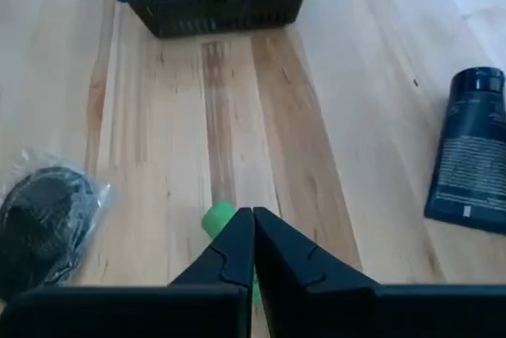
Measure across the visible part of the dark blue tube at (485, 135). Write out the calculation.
True span ~ 10.3 cm
Opposite edges: (466, 226), (499, 70)
Apparent span = sqrt((499 - 466)**2 + (226 - 70)**2) = 159 px
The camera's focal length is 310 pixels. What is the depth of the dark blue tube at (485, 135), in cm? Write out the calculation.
Depth = focal length * true span / apparent span = 310 * 10.3 / 159 = 20.1 cm
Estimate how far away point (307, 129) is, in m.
0.229
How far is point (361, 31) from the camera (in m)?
0.264
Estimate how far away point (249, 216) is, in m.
0.096
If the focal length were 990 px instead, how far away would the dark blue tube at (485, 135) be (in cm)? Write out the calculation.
Depth = focal length * true span / apparent span = 990 * 10.3 / 159 = 64.1 cm
